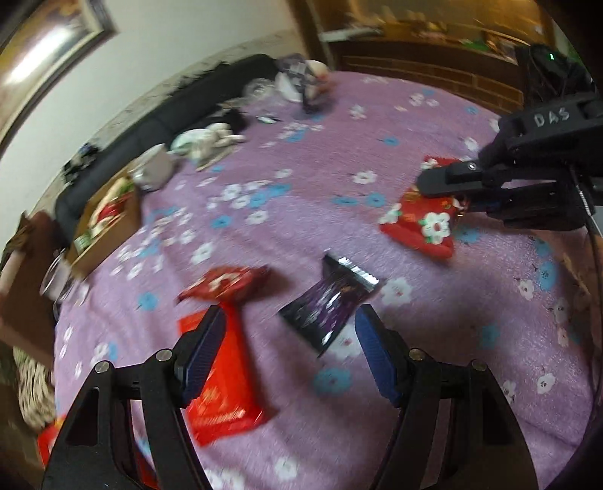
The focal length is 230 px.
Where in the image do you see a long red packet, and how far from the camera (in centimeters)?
[226,381], 13.1 centimeters

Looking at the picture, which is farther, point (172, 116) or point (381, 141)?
point (172, 116)

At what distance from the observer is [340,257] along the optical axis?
18.0cm

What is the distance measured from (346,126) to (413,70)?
0.852m

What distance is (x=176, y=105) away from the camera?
1.065m

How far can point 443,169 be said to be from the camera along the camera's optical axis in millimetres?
110

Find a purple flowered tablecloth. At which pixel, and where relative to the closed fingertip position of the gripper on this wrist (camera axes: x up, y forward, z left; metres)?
[301,211], offset (0.070, 0.093, -0.011)

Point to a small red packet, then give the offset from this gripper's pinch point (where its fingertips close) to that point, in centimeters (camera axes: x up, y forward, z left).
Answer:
[226, 282], offset (1.0, 2.6, 4.4)

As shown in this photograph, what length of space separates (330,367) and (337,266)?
70 millimetres

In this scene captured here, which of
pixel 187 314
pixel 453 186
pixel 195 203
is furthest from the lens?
pixel 195 203

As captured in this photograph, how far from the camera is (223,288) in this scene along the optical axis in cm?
15.5

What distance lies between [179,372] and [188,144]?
17.63 inches

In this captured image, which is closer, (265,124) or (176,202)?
(176,202)

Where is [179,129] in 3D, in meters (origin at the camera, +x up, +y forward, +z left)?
(0.674, 1.106, 0.631)

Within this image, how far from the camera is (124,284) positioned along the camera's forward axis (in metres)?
0.246

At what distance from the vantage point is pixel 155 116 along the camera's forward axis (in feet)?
3.432

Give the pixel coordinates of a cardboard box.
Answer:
(109, 222)

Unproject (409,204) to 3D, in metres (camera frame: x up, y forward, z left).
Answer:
(0.027, 0.132, -0.075)

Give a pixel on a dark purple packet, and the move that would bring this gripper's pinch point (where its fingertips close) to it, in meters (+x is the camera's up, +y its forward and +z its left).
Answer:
(328, 305), offset (-0.004, 0.020, -0.026)

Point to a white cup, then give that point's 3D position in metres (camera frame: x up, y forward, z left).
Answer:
[154,173], at (0.138, 0.366, 0.253)

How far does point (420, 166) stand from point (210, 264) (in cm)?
24.6

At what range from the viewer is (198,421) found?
0.116 meters

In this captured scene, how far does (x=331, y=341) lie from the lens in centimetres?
14.3
